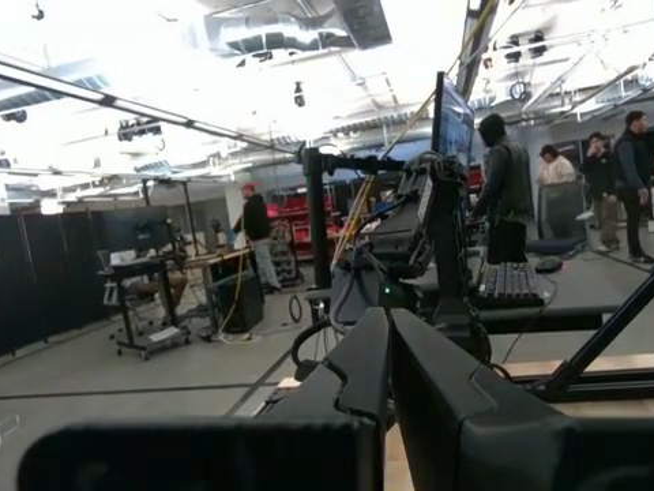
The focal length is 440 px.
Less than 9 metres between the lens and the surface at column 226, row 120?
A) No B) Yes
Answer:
B)
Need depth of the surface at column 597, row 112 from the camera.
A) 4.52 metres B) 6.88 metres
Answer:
A)
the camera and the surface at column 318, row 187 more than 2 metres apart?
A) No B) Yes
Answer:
A)
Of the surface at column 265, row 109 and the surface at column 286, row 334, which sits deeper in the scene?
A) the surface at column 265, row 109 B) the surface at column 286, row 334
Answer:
A)
